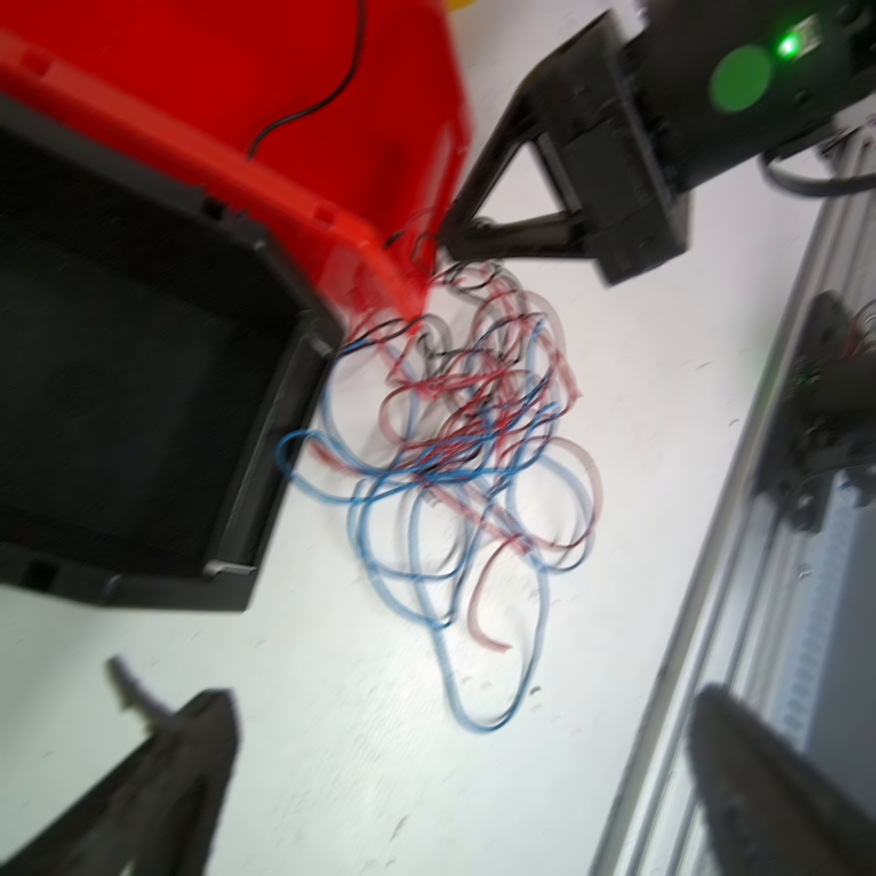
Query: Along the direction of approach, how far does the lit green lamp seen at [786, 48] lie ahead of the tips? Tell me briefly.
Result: About 0.111 metres.
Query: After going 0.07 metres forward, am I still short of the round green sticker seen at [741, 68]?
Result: yes
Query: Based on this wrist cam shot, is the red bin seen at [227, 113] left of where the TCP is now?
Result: yes
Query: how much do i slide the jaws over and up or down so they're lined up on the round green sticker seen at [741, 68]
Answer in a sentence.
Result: Move 0.084 metres to the right and 0.113 metres up to align with the round green sticker seen at [741, 68].
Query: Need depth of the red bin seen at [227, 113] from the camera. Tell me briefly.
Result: Depth: 0.242 metres.
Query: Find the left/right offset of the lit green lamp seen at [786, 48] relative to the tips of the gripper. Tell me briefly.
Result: 0.093 metres to the right, roughly.
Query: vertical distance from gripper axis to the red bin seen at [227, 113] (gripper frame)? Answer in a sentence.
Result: That's 0.110 metres up, gripper frame.
